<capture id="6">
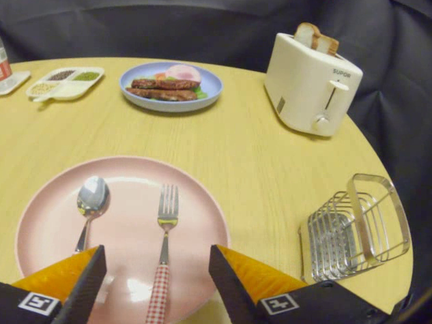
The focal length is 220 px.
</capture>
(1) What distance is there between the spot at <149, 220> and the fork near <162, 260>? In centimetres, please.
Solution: Best guess: 5.1 cm.
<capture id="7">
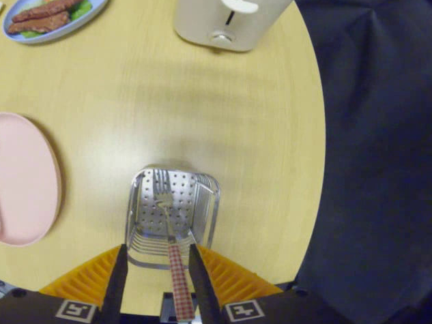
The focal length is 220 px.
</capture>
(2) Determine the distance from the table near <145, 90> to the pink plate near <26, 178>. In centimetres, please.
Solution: They're about 21.6 cm apart.
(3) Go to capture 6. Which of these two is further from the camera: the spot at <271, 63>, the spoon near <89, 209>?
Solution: It would be the spot at <271, 63>.
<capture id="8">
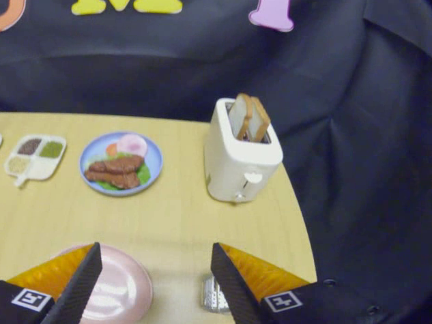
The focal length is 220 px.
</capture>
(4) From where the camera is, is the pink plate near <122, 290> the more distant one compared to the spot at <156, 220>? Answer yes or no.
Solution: No
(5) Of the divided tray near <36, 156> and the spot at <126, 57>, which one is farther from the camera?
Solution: The spot at <126, 57> is deeper.
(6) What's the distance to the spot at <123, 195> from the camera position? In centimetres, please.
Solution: 44.0 cm or so.
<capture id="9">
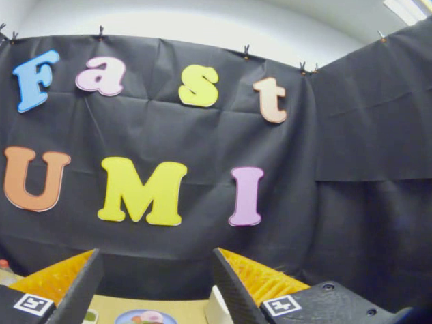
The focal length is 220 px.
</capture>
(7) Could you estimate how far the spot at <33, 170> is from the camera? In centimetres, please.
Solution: The depth is 65.6 cm.
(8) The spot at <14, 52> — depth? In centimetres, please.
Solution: Roughly 62.1 cm from the viewpoint.
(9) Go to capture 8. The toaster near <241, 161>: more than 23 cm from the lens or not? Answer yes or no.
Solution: Yes
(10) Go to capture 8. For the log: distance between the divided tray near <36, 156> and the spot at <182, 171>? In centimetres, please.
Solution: I'd say 38.2 cm.
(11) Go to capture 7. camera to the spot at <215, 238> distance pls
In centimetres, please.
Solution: Looks like 29.3 cm.
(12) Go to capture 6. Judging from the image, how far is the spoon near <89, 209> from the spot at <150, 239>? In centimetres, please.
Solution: I get 6.9 cm.
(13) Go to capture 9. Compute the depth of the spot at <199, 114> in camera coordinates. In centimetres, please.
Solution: 95.9 cm.
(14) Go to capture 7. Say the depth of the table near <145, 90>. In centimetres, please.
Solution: Roughly 26.3 cm from the viewpoint.
